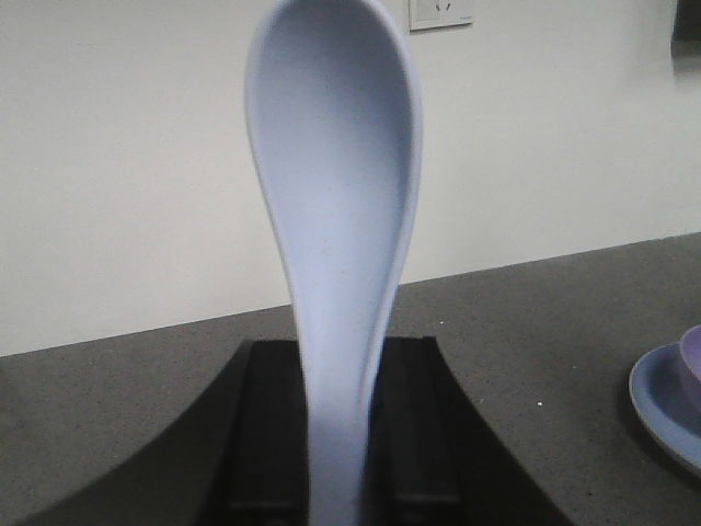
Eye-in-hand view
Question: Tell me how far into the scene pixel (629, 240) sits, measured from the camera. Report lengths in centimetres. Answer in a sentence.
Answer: Pixel (629, 240) sits 88.1 cm from the camera.

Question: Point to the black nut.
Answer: I can't answer that: there isn't a black nut in the photo.

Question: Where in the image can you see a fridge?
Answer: I don't see any fridge in this image.

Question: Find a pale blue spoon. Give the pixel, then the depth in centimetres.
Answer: (338, 208), 12.0 cm

